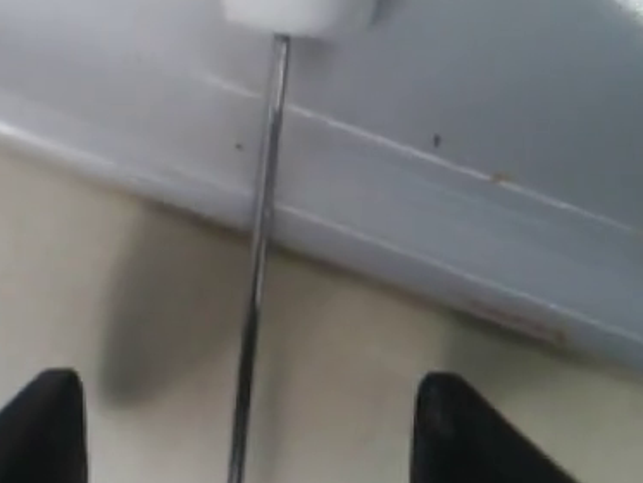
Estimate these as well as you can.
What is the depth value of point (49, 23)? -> 12.5 cm
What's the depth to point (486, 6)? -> 13.1 cm
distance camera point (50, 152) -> 11.8 cm
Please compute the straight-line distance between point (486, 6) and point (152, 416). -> 8.3 cm
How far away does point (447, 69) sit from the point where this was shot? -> 13.1 cm
